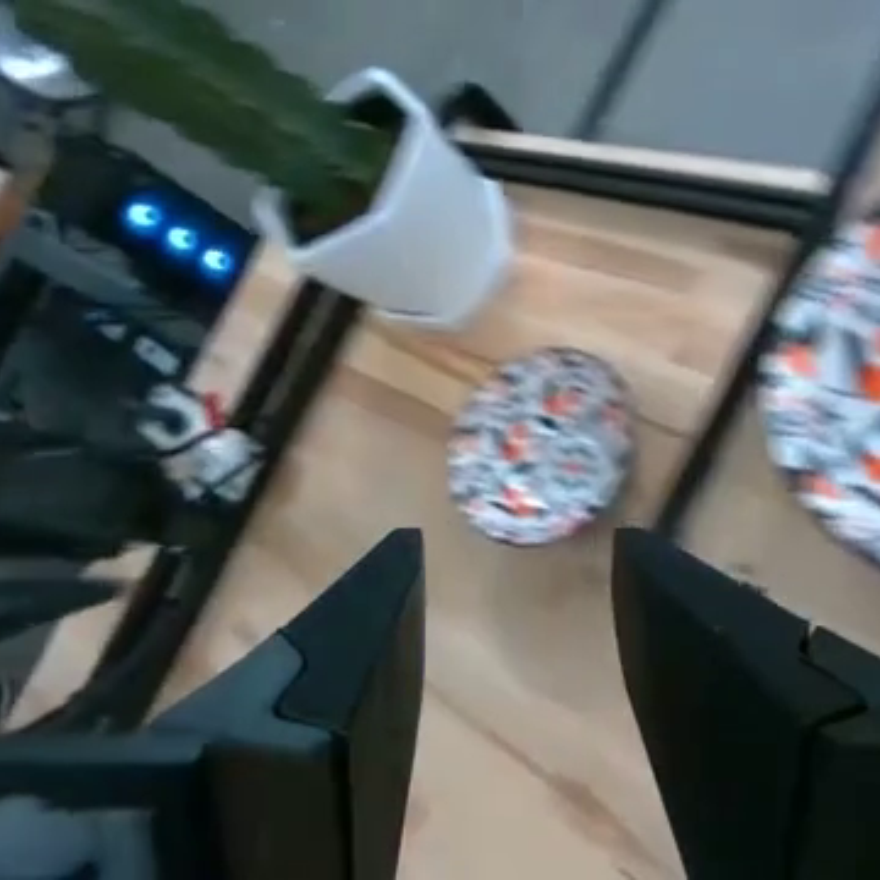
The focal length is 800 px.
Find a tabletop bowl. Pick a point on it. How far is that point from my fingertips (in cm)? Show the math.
Where the fingertips would meet: at (539, 574), depth ~ 10.9 cm
Tabletop bowl: at (536, 446), depth ~ 51.5 cm
Ahead = object depth - fingertip depth = 51.5 - 10.9 = 40.6 cm
Right of the fingertips ~ 3.7 cm
Down from the fingertips ~ -1.4 cm
Total distance = sqrt(ahead**2 + right**2 + down**2) = sqrt(40.6**2 + 3.7**2 + (-1.4)**2) = 40.8 cm
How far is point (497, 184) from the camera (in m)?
0.606
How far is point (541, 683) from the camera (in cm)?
47.3
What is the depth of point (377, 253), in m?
0.512
